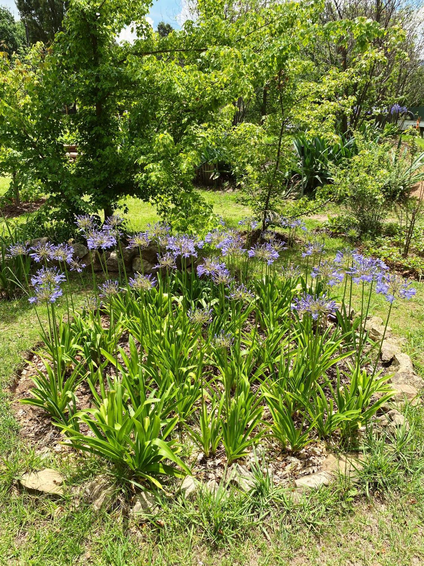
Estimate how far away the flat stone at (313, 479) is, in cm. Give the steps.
Opposite edges: (296, 487), (331, 475)
Physical size ~ 21.8 cm
Apparent size = sqrt((331 - 296)**2 + (487 - 475)**2) = 37 px
Focal length ~ 370 px
Distance from the camera = focal length * physical size / apparent size = 370 * 21.8 / 37 = 218.0 cm
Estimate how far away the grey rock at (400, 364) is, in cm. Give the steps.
Opposite edges: (389, 368), (413, 368)
Physical size ~ 19.8 cm
Apparent size = 413 - 389 = 24 px
Distance from the camera = focal length * physical size / apparent size = 370 * 19.8 / 24 = 305.2 cm
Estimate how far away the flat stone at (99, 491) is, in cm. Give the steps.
Opposite edges: (99, 476), (99, 509)
Physical size ~ 19.1 cm
Apparent size = 509 - 476 = 33 px
Distance from the camera = focal length * physical size / apparent size = 370 * 19.1 / 33 = 214.2 cm
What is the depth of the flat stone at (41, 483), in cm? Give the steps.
Opposite edges: (19, 479), (62, 488)
Physical size ~ 25.8 cm
Apparent size = sqrt((62 - 19)**2 + (488 - 479)**2) = 44 px
Distance from the camera = focal length * physical size / apparent size = 370 * 25.8 / 44 = 217.0 cm
